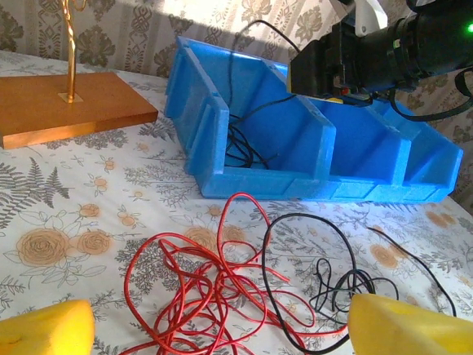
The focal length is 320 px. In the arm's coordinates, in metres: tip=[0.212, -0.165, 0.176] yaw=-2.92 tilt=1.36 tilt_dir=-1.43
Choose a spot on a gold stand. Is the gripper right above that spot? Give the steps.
Gold stand: pixel (50, 106)
Where the gripper would land: below the picture
Error right in the picture ≈ -0.168 m
Error up in the picture ≈ 0.322 m
Picture right, in the arm's axes = (cos(yaw), sin(yaw)) = (cos(-2.92), sin(-2.92)) = (-0.976, -0.220)
Picture up, in the arm's axes = (-sin(yaw), cos(yaw)) = (0.220, -0.976)
Move = error right · picture right + error up · picture up = -0.168 · (-0.976, -0.220) + 0.322 · (0.220, -0.976) = (0.235, -0.277) m
Target = tip + move = (0.212, -0.165) + (0.235, -0.277) = (0.447, -0.442) m
Length of the move = √(0.235² + (-0.277)²) = 0.363 m
Lined up (within 0.02 m)? 0.363 ≥ 0.02, so no
